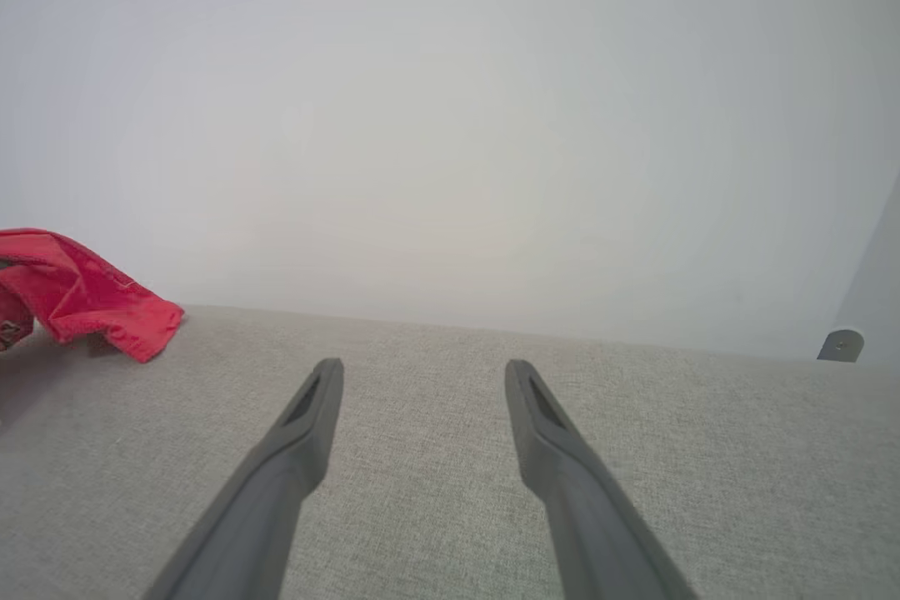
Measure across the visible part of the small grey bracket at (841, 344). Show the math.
Physical span ≈ 4.0 cm
Edges: (823, 343), (864, 347)
Apparent span = √((864 − 823)² + (347 − 343)²) = 41 px
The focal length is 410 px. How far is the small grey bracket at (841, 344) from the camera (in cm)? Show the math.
Distance = focal length × physical span ÷ apparent span = 410 × 4.0 ÷ 41 = 40.0 cm
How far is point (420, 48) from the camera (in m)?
0.402
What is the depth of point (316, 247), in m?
0.550
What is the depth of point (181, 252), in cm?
61.9
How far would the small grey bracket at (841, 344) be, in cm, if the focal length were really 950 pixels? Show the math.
Distance = focal length × physical span ÷ apparent span = 950 × 4.0 ÷ 41 = 92.7 cm
